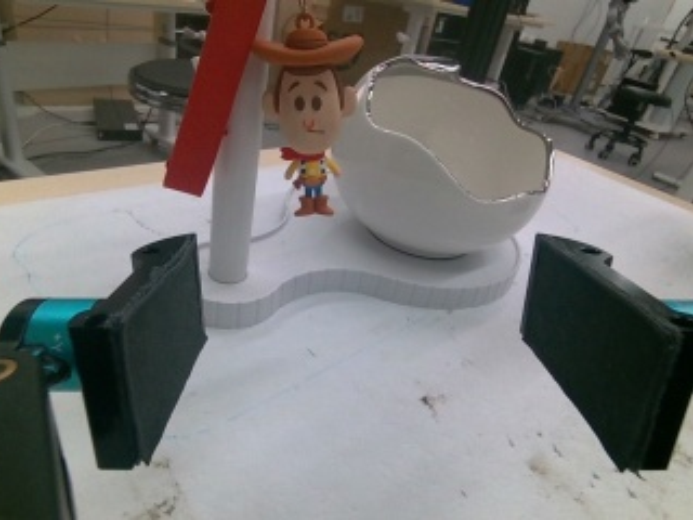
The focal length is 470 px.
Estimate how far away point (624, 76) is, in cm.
364.0
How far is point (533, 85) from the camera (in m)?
3.658
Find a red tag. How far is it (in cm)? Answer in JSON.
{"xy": [202, 146], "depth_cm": 18.4}
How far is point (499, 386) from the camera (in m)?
0.234
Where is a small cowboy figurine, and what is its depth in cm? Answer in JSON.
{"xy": [308, 102], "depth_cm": 17.7}
